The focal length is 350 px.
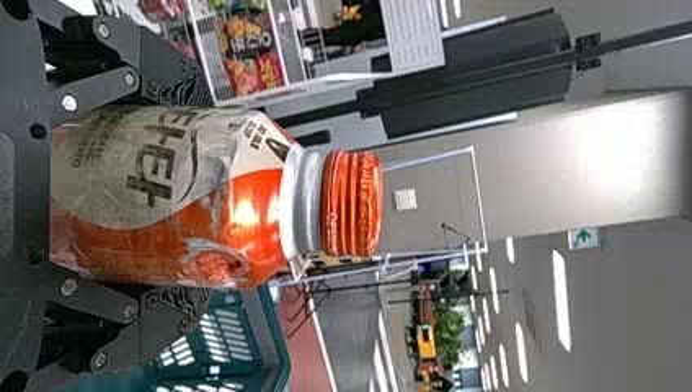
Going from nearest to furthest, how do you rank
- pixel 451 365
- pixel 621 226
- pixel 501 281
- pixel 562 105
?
pixel 562 105 < pixel 621 226 < pixel 501 281 < pixel 451 365

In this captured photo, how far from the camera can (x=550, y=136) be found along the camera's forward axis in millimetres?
1982

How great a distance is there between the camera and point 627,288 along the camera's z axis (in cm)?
279.7

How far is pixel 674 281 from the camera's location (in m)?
2.247

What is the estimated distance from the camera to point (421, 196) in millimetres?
2202

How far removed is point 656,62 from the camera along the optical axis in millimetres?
2040

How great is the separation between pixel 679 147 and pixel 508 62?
139.3 centimetres

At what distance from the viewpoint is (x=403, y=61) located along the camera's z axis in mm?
1337

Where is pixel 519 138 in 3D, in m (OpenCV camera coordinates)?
(0.993, -0.324, 2.012)

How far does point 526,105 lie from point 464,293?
6859mm

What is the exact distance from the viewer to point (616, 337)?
3.079 m

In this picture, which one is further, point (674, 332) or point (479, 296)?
point (479, 296)

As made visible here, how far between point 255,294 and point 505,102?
1.240 meters

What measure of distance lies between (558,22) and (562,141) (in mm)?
890

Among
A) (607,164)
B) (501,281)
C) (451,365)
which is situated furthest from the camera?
(451,365)

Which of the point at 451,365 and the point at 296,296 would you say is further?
the point at 451,365

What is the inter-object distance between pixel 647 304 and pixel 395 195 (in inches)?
82.34

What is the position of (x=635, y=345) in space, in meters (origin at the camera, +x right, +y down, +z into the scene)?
(2.316, 1.207, 2.800)

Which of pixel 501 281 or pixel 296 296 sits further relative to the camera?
pixel 501 281

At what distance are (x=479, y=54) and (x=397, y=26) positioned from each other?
32.1 centimetres

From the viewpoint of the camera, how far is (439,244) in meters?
2.249

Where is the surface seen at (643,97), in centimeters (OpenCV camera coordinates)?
(162.6, -53.2, 191.1)

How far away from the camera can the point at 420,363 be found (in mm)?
7507
